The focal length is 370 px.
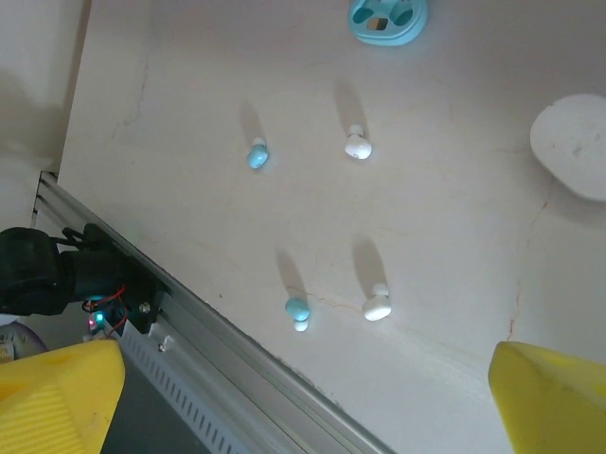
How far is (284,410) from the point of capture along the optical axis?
31.9 cm

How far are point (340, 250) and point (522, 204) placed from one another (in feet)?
0.423

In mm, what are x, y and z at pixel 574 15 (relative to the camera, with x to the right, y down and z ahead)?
(155, -120, 209)

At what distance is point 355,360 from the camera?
28.3 centimetres

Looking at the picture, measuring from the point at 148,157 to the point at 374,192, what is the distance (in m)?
0.309

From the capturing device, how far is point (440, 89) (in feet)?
0.827

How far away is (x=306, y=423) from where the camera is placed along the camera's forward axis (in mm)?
305

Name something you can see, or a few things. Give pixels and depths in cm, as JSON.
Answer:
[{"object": "closed white case", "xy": [573, 156], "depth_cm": 18.6}]

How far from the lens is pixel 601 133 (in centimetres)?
18.0

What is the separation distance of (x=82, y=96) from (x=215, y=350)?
45.7cm

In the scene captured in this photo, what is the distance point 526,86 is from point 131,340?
0.485m

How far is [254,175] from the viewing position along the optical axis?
35.2 cm

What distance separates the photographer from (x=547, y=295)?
0.212 meters

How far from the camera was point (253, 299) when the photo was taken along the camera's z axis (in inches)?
13.65

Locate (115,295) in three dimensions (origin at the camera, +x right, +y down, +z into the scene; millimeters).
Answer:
(-229, 85, 457)

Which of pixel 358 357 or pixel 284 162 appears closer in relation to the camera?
pixel 358 357

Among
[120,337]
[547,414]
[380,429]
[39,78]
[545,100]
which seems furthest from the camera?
[39,78]

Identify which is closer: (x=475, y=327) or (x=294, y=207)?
(x=475, y=327)
